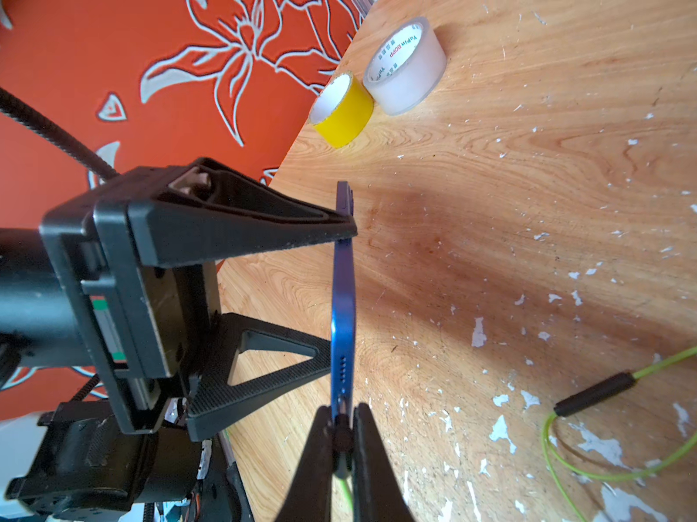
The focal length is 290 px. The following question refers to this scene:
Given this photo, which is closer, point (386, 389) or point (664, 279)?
point (664, 279)

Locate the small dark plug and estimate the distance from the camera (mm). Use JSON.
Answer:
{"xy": [343, 438], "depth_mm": 82}

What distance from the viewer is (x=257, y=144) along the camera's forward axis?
0.586 meters

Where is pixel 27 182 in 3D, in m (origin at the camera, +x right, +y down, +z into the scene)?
(-0.463, -0.106, 0.413)

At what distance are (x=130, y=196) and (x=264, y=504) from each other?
27.8 cm

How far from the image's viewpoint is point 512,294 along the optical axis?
0.640 ft

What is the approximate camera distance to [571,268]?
0.178m

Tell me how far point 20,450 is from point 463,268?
37.5 centimetres

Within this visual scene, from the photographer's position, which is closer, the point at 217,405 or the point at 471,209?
the point at 217,405

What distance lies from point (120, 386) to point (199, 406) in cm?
3.2

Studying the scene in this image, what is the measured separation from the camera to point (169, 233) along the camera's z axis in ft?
0.304

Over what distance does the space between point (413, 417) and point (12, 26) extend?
647 millimetres

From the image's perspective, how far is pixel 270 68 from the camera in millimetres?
567

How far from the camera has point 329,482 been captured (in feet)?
0.213

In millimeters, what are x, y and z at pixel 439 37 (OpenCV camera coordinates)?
(121, -278, 385)

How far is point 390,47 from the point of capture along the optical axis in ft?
1.265

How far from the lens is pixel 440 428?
191mm

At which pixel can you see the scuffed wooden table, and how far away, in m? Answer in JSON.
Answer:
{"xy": [523, 180], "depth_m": 0.223}

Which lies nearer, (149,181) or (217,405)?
(149,181)
